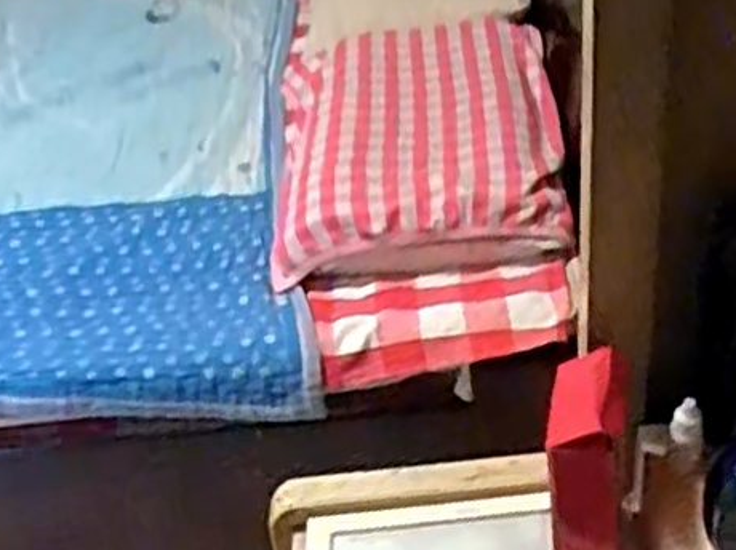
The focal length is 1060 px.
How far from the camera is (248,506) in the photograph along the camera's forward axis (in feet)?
4.95

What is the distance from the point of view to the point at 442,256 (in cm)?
136.7

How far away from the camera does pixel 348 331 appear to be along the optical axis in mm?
1342

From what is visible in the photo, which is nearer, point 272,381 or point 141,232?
point 272,381

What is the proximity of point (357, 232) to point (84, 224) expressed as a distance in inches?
16.91

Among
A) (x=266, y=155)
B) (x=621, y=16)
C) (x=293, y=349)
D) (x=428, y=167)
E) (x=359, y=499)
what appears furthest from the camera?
(x=266, y=155)

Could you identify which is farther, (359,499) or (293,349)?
(293,349)

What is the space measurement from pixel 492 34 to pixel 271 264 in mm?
505

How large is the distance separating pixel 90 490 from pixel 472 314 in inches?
23.62

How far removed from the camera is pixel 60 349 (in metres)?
1.36

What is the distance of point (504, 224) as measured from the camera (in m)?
1.32

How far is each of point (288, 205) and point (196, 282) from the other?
0.17 m

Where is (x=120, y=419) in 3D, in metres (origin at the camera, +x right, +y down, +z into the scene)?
(-0.315, 0.185, 1.386)

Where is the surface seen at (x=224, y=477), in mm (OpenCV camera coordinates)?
(-194, 275, 1461)

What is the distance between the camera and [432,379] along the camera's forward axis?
1.32 meters

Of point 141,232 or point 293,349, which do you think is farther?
point 141,232

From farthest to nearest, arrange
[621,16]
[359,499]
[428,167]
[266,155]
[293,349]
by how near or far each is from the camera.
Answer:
[266,155] → [428,167] → [293,349] → [359,499] → [621,16]

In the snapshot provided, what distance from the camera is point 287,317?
1311mm

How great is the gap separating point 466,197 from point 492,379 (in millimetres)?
229

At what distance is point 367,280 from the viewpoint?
4.576ft

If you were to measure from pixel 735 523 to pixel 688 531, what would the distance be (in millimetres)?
54

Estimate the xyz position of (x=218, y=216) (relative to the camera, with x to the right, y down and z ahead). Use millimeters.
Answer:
(-210, -82, 1522)

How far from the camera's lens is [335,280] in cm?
139.3
